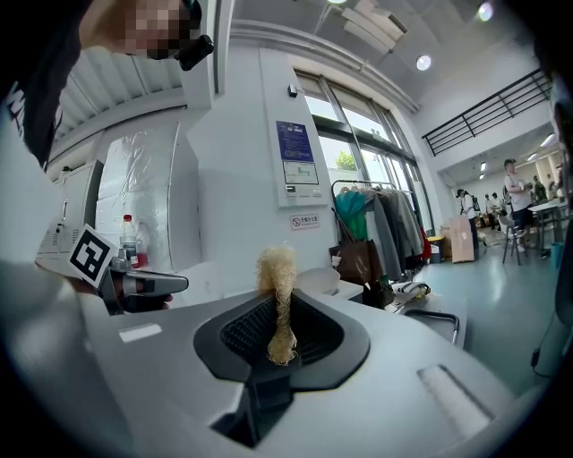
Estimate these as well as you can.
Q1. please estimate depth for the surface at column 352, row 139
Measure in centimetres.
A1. Depth: 179.4 centimetres.

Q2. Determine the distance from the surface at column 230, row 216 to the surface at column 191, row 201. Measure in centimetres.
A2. 27.7 centimetres or so.

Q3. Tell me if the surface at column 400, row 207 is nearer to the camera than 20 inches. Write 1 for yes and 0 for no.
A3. 0

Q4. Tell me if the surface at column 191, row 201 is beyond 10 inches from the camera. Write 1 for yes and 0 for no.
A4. 1

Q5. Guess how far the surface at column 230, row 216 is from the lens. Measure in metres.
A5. The camera is 0.879 metres from the surface at column 230, row 216.

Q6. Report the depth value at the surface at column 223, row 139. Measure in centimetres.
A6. 93.0 centimetres, roughly.

